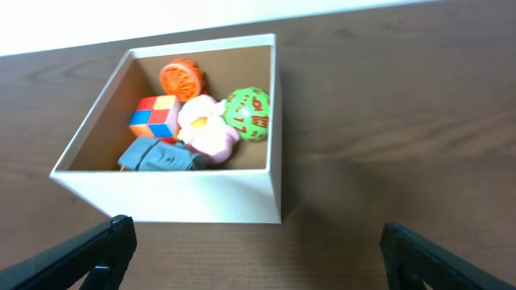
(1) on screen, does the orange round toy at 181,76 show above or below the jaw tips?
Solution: above
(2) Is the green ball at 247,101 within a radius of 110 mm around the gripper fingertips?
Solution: no
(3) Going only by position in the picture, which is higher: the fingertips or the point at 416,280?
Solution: the fingertips
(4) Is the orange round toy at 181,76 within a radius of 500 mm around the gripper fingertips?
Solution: yes
